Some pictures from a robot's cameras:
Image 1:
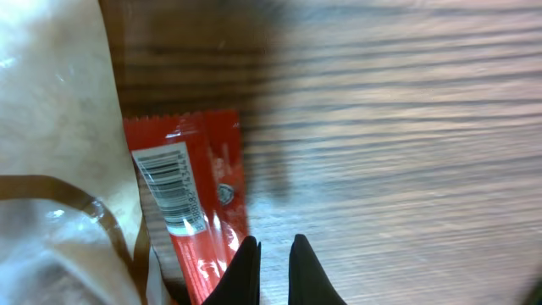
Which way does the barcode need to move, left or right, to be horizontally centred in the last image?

Right

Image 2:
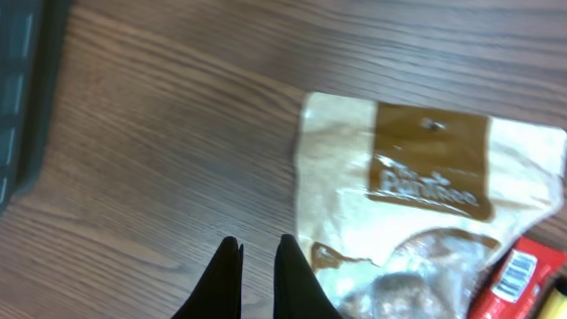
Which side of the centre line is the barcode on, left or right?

Right

